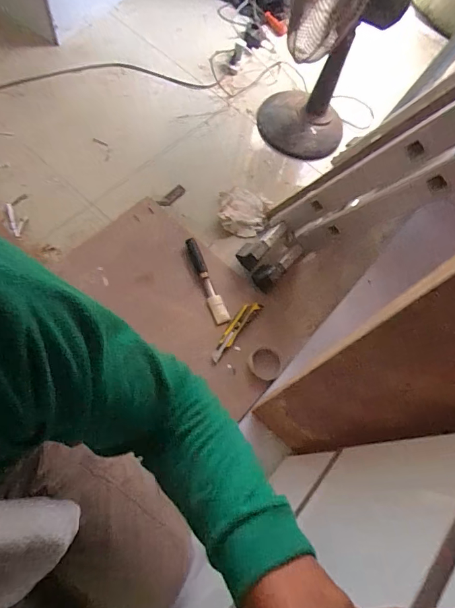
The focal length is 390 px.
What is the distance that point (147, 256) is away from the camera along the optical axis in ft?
3.455

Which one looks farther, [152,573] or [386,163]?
[386,163]

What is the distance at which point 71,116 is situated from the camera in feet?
4.333

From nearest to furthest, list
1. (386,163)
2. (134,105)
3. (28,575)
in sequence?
(28,575)
(386,163)
(134,105)

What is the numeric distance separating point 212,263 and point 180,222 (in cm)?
18.8

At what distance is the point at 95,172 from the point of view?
3.938ft

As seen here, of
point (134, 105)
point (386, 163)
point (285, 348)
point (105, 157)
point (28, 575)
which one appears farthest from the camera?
point (134, 105)

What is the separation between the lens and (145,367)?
323 mm

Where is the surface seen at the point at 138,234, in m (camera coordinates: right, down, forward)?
(-0.243, -0.191, 1.079)

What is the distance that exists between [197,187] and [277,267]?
1.342ft

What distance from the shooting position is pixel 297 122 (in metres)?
1.366

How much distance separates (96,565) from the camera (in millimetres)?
584

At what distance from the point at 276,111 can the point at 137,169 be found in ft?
1.746

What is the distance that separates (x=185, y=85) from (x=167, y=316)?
0.921m

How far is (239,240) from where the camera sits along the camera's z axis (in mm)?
1146

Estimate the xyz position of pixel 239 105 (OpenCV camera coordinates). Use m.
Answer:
(0.041, -0.691, 1.371)

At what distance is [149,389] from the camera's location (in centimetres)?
32.2

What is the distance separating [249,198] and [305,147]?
0.331 m

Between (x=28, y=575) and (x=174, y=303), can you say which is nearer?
(x=28, y=575)

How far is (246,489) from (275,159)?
1186 mm

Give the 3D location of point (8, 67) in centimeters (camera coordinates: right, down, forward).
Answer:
(-71.6, -77.1, 128.5)

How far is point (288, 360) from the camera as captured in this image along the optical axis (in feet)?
3.205
